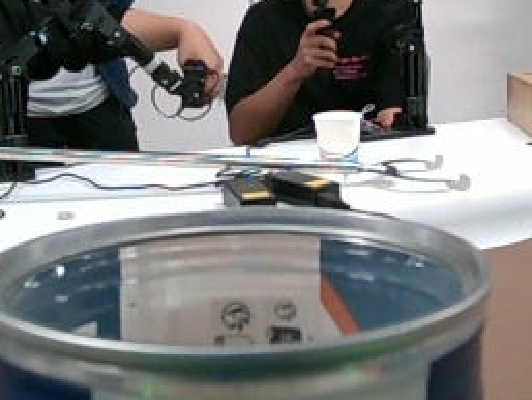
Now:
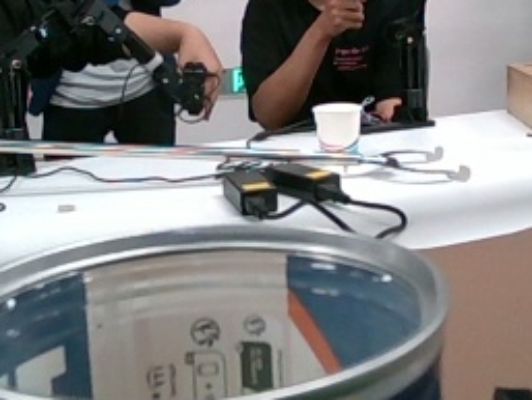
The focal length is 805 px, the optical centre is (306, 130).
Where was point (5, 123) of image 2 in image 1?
[4, 129]
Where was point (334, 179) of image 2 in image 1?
[333, 187]
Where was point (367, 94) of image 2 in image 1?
[367, 102]
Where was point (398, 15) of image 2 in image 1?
[397, 22]
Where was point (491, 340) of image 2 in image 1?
[491, 354]
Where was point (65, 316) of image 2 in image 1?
moved
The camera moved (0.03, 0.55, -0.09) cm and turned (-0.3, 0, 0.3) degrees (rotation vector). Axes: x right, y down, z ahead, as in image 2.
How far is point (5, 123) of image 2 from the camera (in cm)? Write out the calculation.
In image 1: (4, 129)
Lens distortion: small
With the camera's turn undone = (4, 129) rotated by (0.3, 0, -0.3) degrees = (4, 126)
Disparity in y = 126 - 123 = 3 px, too small to triangulate
Estimated depth ≈ 135.1 cm
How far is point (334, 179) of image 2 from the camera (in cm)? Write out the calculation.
In image 1: (333, 187)
Lens distortion: small
With the camera's turn undone = (333, 187) rotated by (0.3, 0, -0.3) degrees = (333, 183)
Disparity in y = 183 - 179 = 4 px, too small to triangulate
Estimated depth ≈ 98.4 cm
